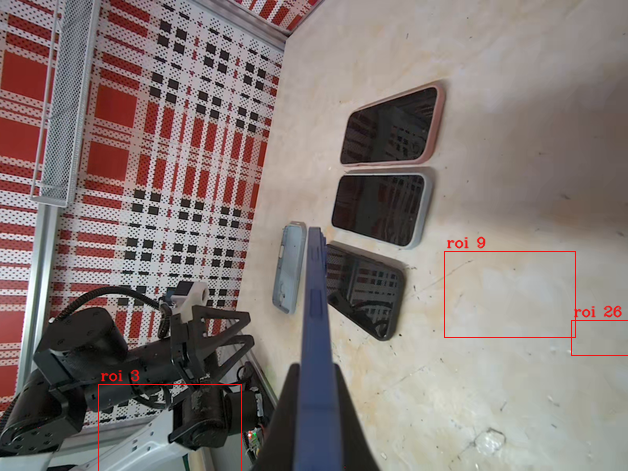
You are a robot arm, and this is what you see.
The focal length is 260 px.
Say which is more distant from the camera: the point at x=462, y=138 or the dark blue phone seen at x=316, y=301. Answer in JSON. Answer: {"estimate": "point at x=462, y=138"}
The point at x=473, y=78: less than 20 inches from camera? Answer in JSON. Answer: {"estimate": true}
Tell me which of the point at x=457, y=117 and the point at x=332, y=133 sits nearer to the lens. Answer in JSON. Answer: {"estimate": "point at x=457, y=117"}
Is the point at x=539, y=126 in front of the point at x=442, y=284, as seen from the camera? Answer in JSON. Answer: {"estimate": true}
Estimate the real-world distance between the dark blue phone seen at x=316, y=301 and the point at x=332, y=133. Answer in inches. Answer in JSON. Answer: {"estimate_in": 15.0}
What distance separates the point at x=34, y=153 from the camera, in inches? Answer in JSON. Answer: {"estimate_in": 20.1}
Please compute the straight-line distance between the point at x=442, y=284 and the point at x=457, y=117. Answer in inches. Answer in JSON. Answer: {"estimate_in": 5.8}
